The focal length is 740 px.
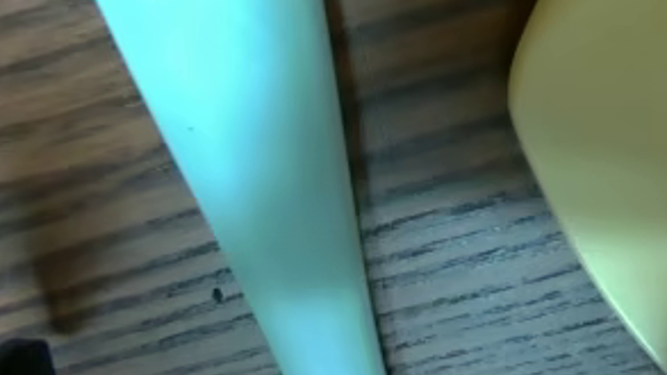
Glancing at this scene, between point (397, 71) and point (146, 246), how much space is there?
1.59 inches

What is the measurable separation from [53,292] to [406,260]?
0.048m

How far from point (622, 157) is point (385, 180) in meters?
0.027

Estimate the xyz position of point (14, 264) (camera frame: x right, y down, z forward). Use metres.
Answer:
(-0.042, 0.010, 0.100)

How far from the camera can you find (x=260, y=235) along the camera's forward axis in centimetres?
8.3

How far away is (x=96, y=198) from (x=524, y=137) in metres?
0.052

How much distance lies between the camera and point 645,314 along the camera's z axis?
3.61 inches

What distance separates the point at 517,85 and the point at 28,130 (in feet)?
0.186

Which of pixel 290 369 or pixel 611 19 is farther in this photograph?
pixel 290 369

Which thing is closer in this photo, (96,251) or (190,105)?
(190,105)

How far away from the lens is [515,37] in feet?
0.252

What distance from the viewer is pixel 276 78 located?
72 millimetres

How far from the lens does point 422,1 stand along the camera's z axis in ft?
0.246

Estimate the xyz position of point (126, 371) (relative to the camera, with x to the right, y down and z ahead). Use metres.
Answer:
(-0.030, 0.026, 0.110)

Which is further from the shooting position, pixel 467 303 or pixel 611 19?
pixel 467 303

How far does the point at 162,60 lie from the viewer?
0.233 ft

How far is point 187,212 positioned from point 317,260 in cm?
1.9

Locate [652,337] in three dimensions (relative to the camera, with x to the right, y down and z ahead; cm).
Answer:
(4.0, 1.9, 9.4)

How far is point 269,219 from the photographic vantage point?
3.21 inches

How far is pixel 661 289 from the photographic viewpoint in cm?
8.9

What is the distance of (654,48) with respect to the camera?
71 mm
